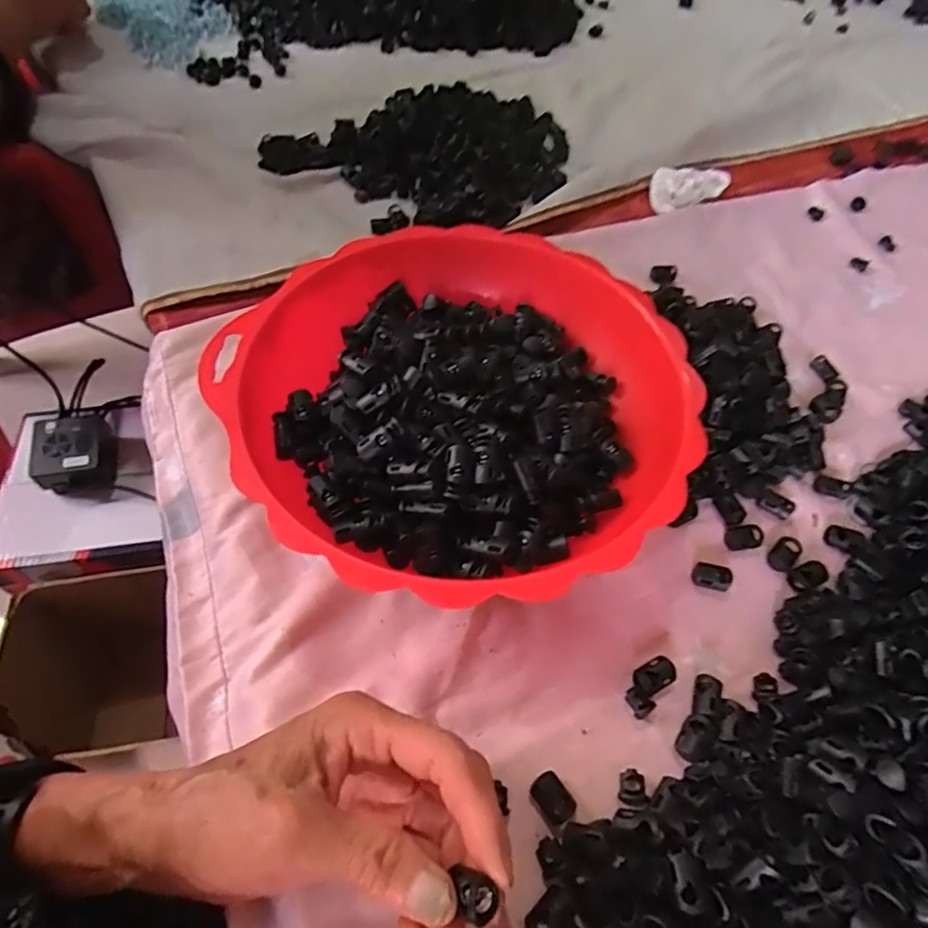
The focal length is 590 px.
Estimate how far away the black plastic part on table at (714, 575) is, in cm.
32.6
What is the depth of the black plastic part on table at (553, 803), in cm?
26.0
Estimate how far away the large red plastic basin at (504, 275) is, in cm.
33.8
